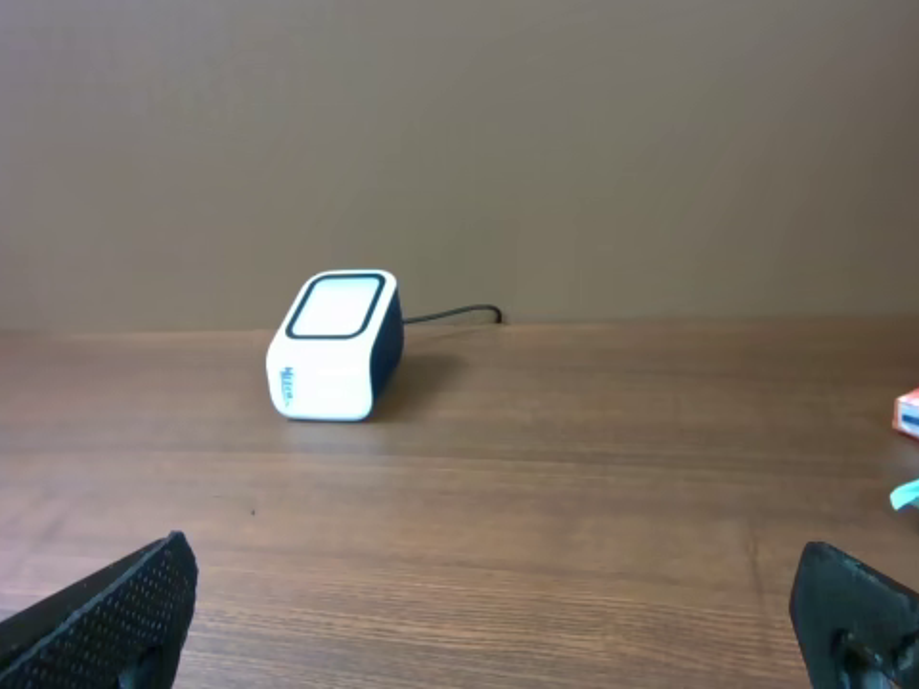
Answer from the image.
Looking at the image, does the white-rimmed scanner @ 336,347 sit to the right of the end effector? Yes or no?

No.

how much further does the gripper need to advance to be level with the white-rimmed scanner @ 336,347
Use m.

0.363

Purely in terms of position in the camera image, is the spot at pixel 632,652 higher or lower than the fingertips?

Lower.

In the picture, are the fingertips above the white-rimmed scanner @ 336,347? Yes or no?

No.

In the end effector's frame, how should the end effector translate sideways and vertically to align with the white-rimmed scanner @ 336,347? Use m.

0.125 left / 0.132 down

